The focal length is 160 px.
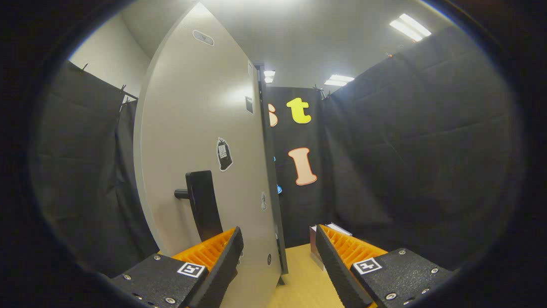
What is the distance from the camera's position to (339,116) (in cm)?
117.7

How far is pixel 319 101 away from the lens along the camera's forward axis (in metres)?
1.380

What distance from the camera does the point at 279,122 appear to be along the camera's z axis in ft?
4.237

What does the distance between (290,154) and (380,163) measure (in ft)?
2.117

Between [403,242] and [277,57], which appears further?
[277,57]

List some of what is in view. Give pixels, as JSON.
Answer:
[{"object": "pale cabinet door", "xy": [205, 147]}, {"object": "wooden tabletop", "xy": [300, 293]}]

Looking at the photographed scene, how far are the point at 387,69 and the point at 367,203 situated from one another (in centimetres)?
94.6

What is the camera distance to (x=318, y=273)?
49.7 centimetres

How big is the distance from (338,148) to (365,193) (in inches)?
17.07

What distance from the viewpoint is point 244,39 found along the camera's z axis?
68.53 inches

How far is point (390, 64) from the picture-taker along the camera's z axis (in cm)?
58.0

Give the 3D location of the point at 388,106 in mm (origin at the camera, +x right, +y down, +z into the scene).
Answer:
(621, -306, 693)

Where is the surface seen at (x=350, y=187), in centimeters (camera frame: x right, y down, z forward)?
(53.1, 26.0, 101.9)

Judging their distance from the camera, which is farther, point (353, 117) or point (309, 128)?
point (309, 128)

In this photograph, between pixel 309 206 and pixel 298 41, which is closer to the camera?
pixel 309 206

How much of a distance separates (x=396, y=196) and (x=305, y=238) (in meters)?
0.710

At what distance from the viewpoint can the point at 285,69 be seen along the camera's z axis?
2.622m

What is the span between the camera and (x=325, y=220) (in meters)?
1.079
